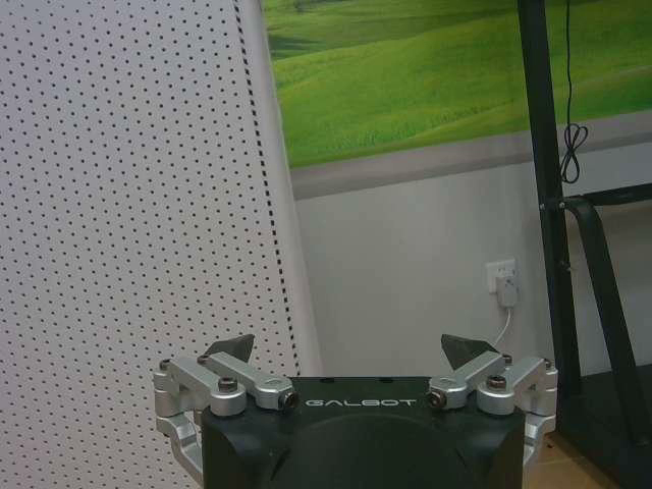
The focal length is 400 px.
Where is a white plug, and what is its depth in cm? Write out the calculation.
Location: (505, 284)
Edges: (507, 276), (507, 307)
Span in pixels = 307 − 276 = 31 px
Real span ≈ 8.4 cm
Distance = focal length × real span / span in pixels = 400 × 8.4 / 31 = 108.4 cm
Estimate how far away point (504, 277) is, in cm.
109.4
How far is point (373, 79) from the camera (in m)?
1.057
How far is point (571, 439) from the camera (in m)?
0.906
